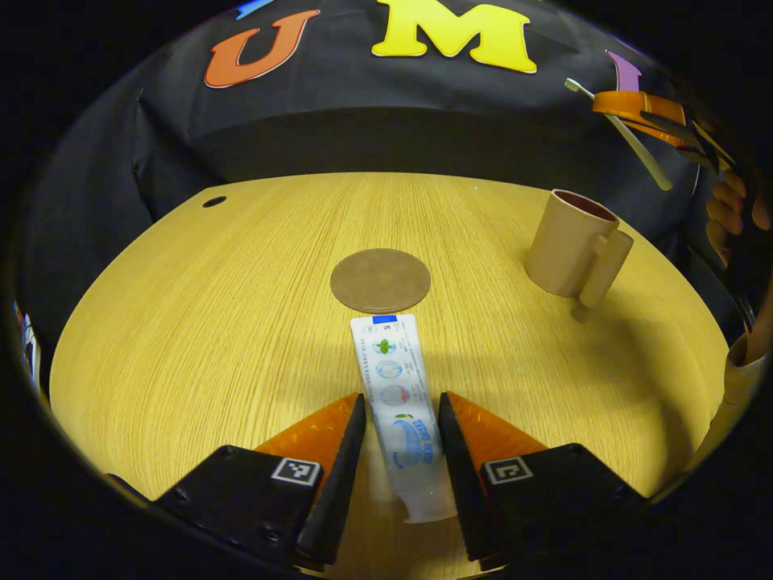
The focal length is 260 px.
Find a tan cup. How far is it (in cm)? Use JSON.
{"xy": [580, 244], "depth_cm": 17.9}
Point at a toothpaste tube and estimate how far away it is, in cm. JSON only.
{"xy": [405, 403], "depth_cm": 13.7}
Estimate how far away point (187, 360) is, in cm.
14.6
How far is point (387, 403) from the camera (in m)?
0.136
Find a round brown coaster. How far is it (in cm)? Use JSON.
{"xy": [380, 280], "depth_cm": 22.8}
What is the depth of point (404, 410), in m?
0.134
